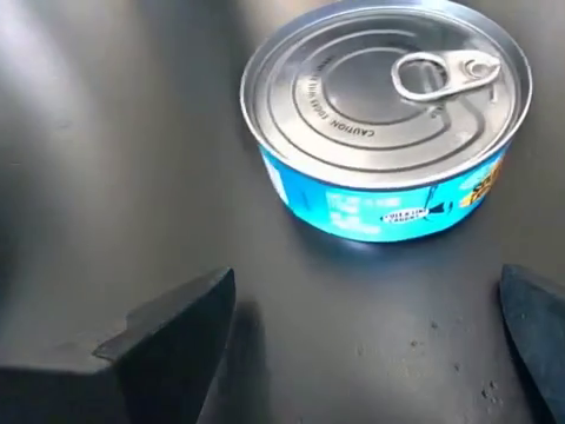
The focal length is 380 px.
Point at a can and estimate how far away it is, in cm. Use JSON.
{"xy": [386, 88], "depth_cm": 10.8}
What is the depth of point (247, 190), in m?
0.13
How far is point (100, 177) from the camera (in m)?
0.14
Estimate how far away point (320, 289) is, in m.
0.11
